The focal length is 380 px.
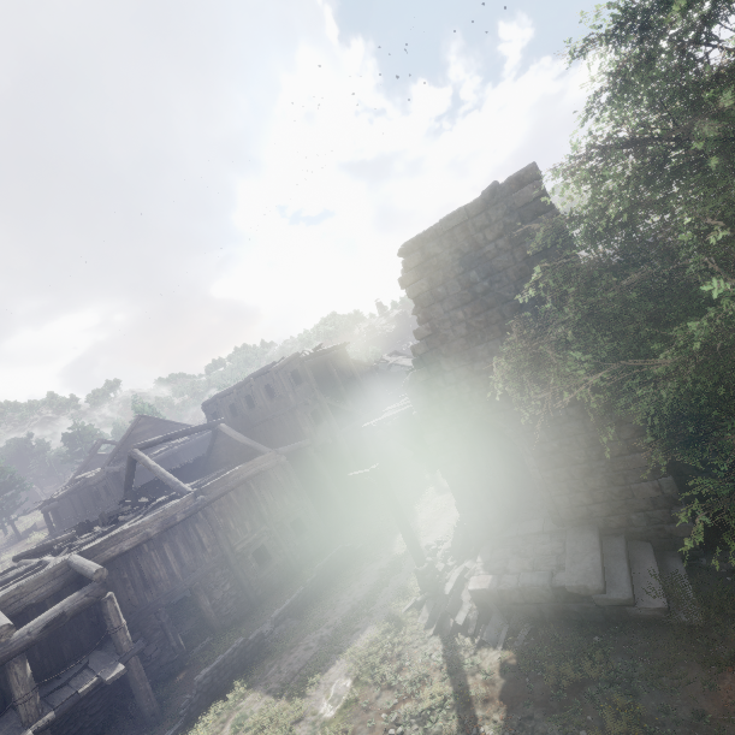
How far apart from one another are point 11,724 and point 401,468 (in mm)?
22100

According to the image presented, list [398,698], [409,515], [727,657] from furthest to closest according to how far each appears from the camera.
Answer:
[409,515]
[398,698]
[727,657]

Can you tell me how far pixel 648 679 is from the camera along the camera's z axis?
734 cm

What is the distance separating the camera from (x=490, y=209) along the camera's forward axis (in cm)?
1031

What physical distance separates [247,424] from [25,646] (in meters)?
16.3

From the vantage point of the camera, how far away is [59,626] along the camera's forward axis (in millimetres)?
11206

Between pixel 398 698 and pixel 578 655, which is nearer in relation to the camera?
pixel 578 655

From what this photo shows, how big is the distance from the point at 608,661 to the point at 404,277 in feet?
34.6

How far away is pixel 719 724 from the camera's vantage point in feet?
20.4

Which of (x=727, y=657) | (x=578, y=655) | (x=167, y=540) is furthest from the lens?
(x=167, y=540)

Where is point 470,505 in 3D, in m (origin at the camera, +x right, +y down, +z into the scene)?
(3.44, 4.59, 12.64)

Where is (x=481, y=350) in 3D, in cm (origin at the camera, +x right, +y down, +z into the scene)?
(338, -48, 1129)

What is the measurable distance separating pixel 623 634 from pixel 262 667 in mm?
10633

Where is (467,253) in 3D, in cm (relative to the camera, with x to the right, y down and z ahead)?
(283, -320, 1084)

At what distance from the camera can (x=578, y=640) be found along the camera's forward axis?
8.79 meters

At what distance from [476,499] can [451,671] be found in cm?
465

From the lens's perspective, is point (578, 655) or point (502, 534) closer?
point (578, 655)

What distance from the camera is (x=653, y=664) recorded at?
7648 millimetres

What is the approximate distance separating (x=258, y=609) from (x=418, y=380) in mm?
12764

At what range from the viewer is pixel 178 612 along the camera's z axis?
61.9ft

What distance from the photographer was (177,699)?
12642mm

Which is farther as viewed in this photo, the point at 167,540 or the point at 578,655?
the point at 167,540

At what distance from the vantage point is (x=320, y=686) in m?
10.5
